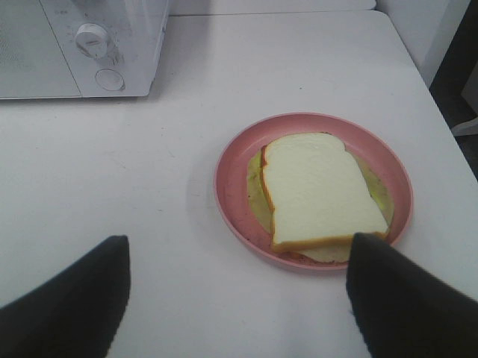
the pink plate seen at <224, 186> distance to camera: 0.423 m
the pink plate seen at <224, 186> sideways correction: left by 0.010 m
